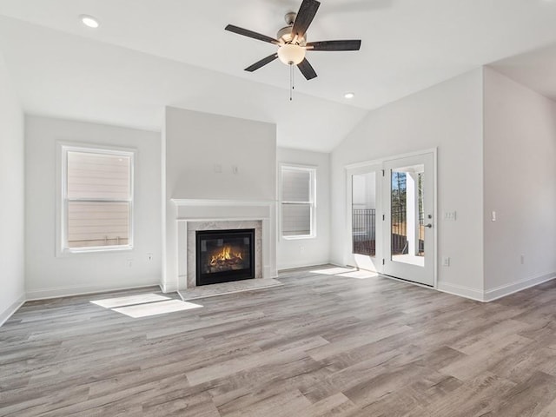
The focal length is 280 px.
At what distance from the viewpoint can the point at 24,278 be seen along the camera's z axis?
13.1 feet

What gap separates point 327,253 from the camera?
655 centimetres

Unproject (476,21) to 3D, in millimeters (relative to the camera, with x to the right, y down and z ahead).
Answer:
(2020, -1905, 2867)

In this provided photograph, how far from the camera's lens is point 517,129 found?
4262 mm

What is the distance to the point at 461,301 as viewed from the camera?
378cm

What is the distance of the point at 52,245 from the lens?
4.17 meters

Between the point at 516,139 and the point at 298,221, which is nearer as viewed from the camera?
the point at 516,139

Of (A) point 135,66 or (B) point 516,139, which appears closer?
(A) point 135,66

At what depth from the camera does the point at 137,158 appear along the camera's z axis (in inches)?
187

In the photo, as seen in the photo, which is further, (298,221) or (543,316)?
(298,221)

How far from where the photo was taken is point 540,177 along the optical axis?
4.66m

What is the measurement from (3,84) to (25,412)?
11.2 feet

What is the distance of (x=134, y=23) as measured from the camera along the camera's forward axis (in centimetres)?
290

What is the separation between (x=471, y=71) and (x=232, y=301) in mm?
4591

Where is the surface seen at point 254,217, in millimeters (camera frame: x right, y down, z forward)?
(-412, 163, 5043)

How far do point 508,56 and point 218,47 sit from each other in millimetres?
3602

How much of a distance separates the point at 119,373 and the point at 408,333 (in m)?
2.66

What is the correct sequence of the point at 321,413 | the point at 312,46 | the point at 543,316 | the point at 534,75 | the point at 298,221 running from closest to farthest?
the point at 321,413, the point at 312,46, the point at 543,316, the point at 534,75, the point at 298,221

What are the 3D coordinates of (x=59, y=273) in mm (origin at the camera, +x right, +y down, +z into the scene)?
(-3252, 963, 4195)

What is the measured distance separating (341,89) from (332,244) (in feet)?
11.2

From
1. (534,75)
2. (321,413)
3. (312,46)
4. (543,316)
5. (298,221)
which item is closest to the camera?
(321,413)

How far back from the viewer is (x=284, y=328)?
300 cm

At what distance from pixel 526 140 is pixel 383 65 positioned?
2.71 m
